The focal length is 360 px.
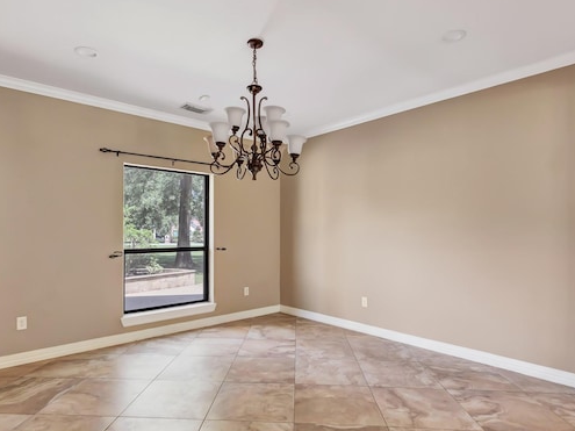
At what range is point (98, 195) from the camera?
3.63 m

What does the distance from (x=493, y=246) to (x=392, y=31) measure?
209cm

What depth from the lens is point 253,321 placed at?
15.6ft

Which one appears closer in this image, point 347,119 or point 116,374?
point 116,374

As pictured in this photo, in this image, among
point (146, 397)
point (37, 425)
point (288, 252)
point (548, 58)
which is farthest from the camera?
point (288, 252)

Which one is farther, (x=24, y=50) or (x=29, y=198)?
(x=29, y=198)

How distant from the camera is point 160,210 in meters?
4.22

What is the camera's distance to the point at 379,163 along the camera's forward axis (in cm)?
426

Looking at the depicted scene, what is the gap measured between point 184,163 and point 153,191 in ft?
1.62

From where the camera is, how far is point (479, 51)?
9.49ft

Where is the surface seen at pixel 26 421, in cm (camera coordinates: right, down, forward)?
(-167, 131, 217)

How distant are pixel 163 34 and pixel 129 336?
9.95ft

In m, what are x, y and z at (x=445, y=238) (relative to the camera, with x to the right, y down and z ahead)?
(1.57, 0.24, 3.68)

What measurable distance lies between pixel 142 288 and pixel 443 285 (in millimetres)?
3264

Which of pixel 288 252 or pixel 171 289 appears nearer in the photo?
pixel 171 289

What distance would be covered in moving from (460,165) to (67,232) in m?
3.90

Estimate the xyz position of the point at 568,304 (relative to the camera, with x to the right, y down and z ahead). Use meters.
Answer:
(2.21, 0.71, 2.97)

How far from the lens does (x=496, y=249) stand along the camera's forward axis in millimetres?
3347

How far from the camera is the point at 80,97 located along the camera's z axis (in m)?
3.53

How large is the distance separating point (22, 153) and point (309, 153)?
332 centimetres

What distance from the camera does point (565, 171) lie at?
3005mm

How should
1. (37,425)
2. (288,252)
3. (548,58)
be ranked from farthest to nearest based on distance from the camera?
(288,252) > (548,58) > (37,425)

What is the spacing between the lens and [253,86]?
2.60 metres
